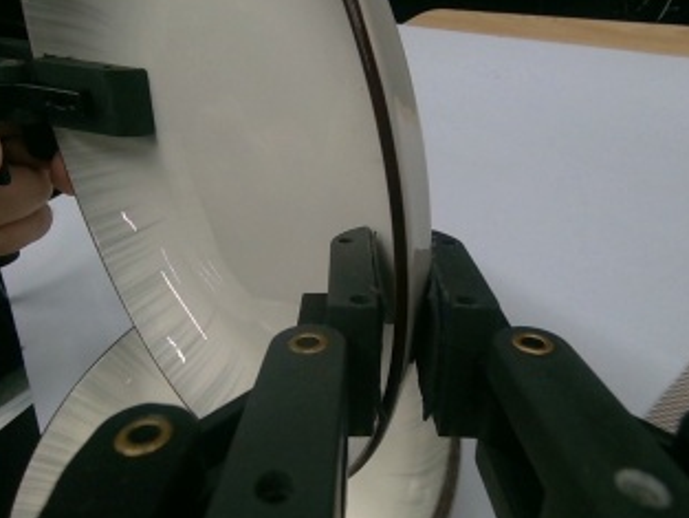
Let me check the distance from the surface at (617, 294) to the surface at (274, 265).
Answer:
About 16.5cm apart.
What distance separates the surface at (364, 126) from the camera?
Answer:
10.1cm or so.
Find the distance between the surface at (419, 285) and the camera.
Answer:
The surface at (419, 285) sits about 8.5cm away.
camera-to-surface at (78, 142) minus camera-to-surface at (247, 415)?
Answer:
13.8cm, approximately.
